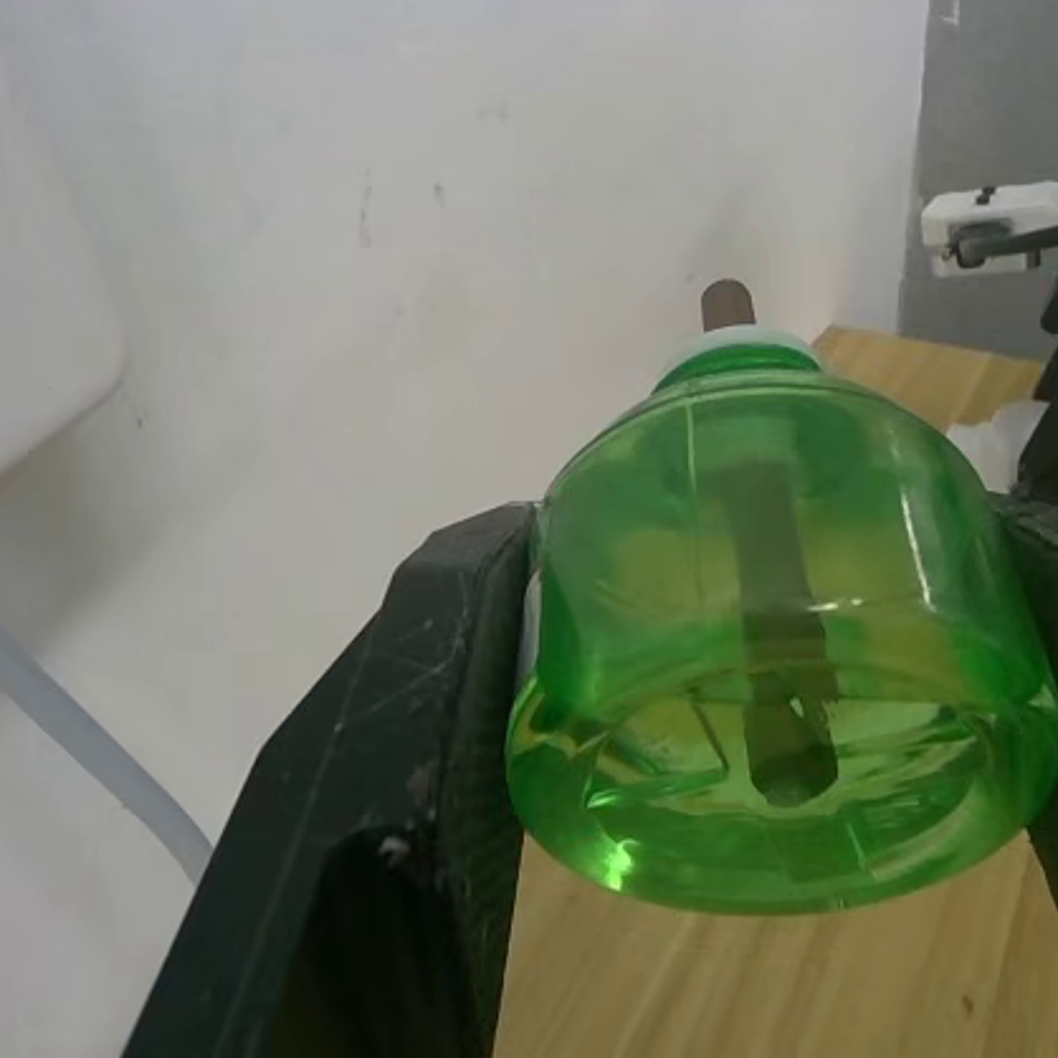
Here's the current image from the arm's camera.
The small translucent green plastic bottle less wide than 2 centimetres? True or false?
False

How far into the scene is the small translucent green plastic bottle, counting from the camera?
Maybe 6.7 centimetres.

